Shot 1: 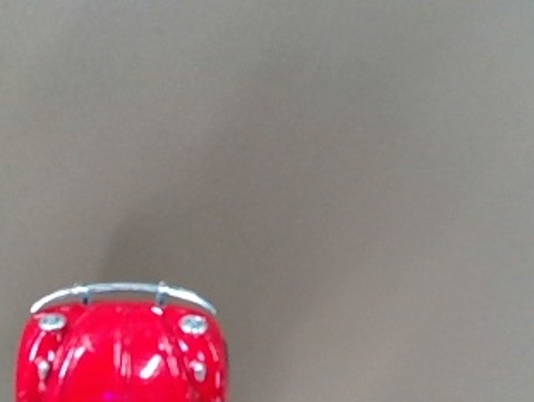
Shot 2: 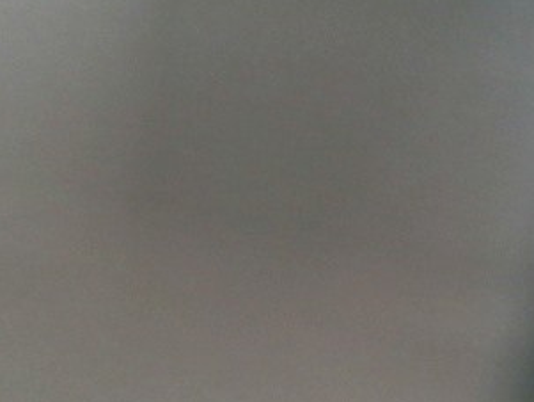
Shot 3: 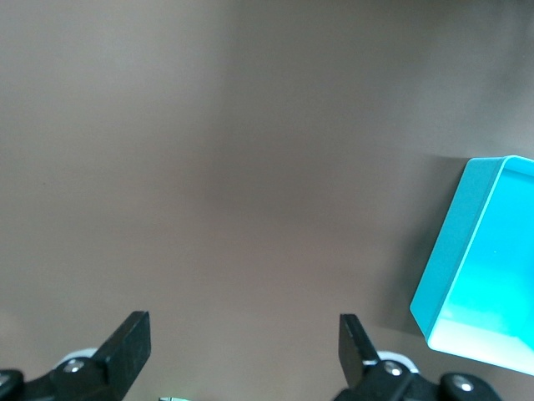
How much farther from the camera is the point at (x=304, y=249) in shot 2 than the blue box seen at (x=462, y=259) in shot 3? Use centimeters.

10.0 cm

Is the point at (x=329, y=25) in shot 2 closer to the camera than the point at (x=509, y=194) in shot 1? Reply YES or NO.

NO

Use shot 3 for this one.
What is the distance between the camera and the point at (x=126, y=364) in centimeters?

12.5 cm

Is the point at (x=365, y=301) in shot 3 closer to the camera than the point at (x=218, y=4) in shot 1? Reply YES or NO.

NO

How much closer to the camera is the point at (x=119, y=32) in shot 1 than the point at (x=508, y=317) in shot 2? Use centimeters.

36.2 cm

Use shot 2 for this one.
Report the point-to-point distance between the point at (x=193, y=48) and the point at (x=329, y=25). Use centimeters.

10.9 cm

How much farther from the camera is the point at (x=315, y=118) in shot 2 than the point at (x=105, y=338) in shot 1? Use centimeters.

42.8 cm

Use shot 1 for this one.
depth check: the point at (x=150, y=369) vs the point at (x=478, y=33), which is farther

The point at (x=478, y=33)

